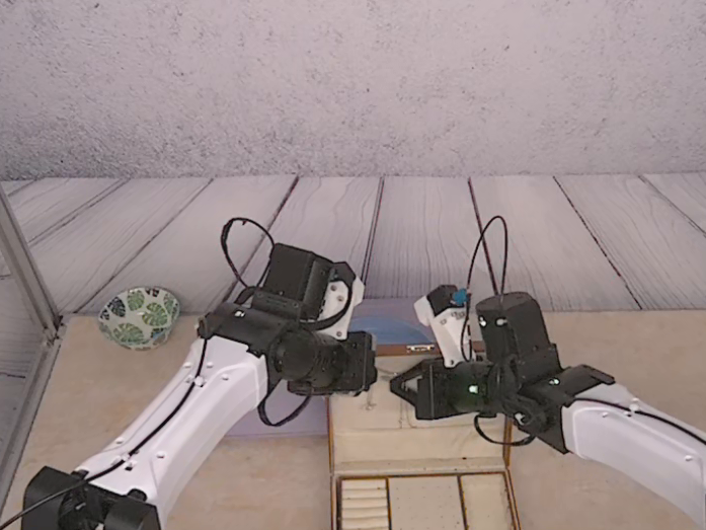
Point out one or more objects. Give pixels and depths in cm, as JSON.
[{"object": "green leaf pattern bowl", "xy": [138, 316], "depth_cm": 121.8}]
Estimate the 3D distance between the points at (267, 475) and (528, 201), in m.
0.540
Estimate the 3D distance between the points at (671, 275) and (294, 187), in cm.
61.1
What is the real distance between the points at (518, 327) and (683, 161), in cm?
50.2
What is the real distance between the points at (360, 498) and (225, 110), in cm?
53.3
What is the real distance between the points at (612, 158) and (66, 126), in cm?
74.0
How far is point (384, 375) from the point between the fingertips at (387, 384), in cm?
1.2
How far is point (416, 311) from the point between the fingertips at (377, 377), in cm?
9.5
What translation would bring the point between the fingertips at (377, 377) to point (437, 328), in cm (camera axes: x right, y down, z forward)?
6.7, -5.5, -4.9
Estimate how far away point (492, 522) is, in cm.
94.6
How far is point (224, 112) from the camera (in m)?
1.009
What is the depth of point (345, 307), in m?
0.775
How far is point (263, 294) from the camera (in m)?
0.722
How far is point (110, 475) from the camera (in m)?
0.526
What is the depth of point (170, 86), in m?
0.980
